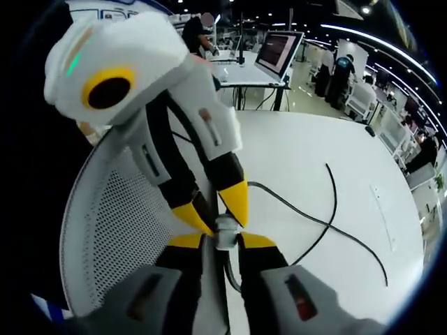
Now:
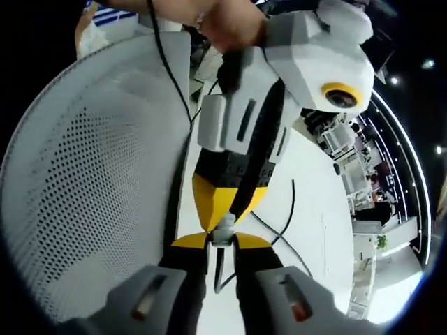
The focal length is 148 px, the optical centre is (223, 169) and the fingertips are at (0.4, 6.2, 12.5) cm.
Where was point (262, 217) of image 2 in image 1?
[305, 211]
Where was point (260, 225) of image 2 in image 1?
[305, 221]
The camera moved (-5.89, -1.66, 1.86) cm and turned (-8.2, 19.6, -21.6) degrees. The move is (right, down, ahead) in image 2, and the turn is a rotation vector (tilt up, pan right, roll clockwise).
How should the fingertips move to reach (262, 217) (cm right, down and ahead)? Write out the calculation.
In image 1: (305, 211)
Lens distortion: too large to triangulate
Depth by eye: about 34.2 cm
Right of the camera: about 9.5 cm
Down from the camera: about 11.9 cm
From the fingertips = (right, down, depth) - fingertips = (9.5, 11.9, 34.2) - (0.4, 6.2, 12.5) = (9.1, 5.7, 21.7) cm
Between the fingers? no
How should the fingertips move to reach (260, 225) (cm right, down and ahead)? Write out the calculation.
In image 1: (305, 221)
Lens distortion: too large to triangulate
Depth by eye: about 32.9 cm
Right of the camera: about 8.9 cm
Down from the camera: about 13.5 cm
From the fingertips = (right, down, depth) - fingertips = (8.9, 13.5, 32.9) - (0.4, 6.2, 12.5) = (8.5, 7.3, 20.4) cm
Between the fingers? no
